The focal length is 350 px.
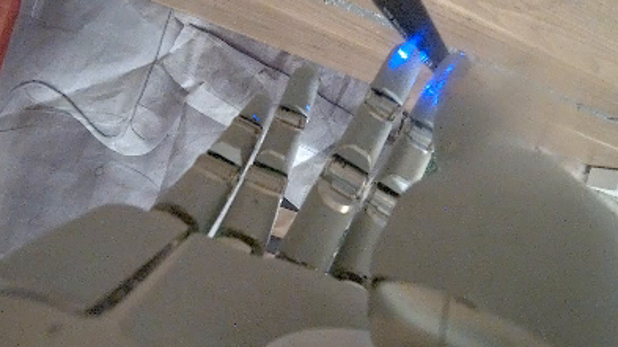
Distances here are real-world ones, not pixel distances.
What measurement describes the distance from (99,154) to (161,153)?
8.6 centimetres

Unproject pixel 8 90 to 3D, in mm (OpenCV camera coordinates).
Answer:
(-425, -109, 511)

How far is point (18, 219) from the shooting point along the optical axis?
1.729ft

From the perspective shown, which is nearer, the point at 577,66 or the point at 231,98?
the point at 577,66

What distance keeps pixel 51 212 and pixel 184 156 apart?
0.672 feet

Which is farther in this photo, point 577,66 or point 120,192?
point 120,192

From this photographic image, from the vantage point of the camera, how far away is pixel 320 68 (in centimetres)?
62.4

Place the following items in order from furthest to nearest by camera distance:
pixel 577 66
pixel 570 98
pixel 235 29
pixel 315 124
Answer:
pixel 315 124
pixel 235 29
pixel 570 98
pixel 577 66

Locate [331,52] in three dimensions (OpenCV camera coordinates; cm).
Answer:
(3.3, -16.6, 52.1)

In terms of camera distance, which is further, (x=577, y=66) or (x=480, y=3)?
(x=577, y=66)

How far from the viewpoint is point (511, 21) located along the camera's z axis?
28.9cm

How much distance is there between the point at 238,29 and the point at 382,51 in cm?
23.3

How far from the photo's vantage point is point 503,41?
330 millimetres

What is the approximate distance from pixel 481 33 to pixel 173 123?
0.45m

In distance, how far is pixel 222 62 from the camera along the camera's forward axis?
57.7 cm

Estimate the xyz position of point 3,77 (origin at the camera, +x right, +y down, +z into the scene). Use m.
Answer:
(-0.428, -0.125, 0.507)

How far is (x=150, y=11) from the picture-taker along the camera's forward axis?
0.54 meters

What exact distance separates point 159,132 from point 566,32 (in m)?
0.53

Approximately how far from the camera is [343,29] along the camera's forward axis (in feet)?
1.37

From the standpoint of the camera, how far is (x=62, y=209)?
542 mm

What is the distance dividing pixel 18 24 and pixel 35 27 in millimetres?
20

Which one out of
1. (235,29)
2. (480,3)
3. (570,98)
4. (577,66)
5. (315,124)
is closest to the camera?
(480,3)

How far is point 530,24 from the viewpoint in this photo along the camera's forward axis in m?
0.28
